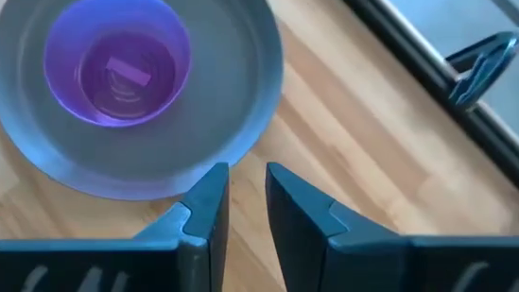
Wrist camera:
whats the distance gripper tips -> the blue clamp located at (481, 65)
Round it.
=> ~13 inches
